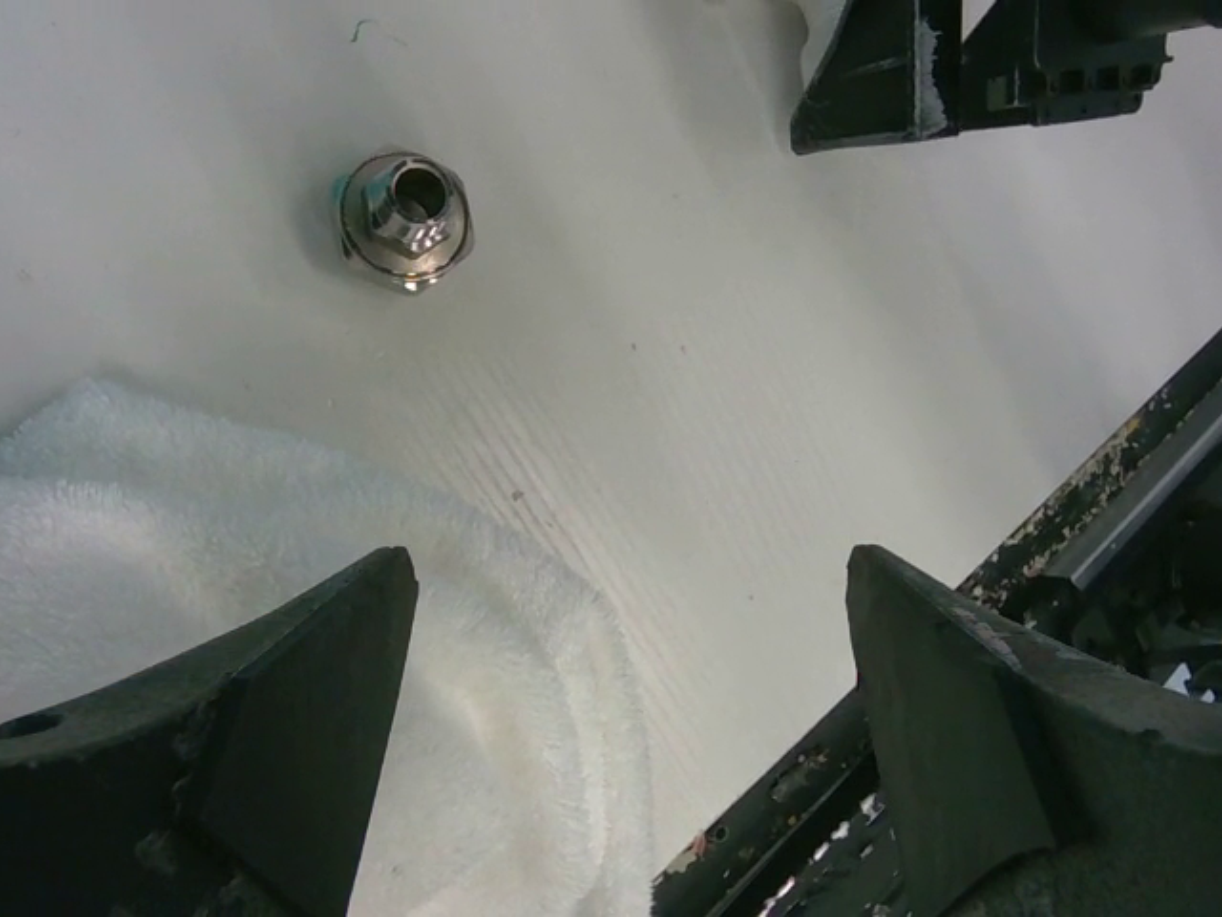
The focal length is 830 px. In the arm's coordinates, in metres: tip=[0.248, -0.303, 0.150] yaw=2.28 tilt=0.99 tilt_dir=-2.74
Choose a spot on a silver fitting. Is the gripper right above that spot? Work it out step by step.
Silver fitting: pixel (403, 224)
Going straight down, the gripper lands at: (490, 540)
Offset right in the image ~ -0.025 m
Offset up in the image ~ 0.087 m
Image right, in the arm's axes = (cos(yaw), sin(yaw)) = (cos(2.28), sin(2.28)) = (-0.651, 0.759)
Image up, in the arm's axes = (-sin(yaw), cos(yaw)) = (-0.759, -0.651)
Move = offset right * image right + offset up * image up = -0.025 * (-0.651, 0.759) + 0.087 * (-0.759, -0.651) = (-0.050, -0.076) m
Target = tip + move = (0.248, -0.303) + (-0.050, -0.076) = (0.198, -0.379) m
Distance to move = sqrt((-0.050)**2 + (-0.076)**2) = 0.091 m
Lined up (within 0.02 m)? 0.091 >= 0.02, so no
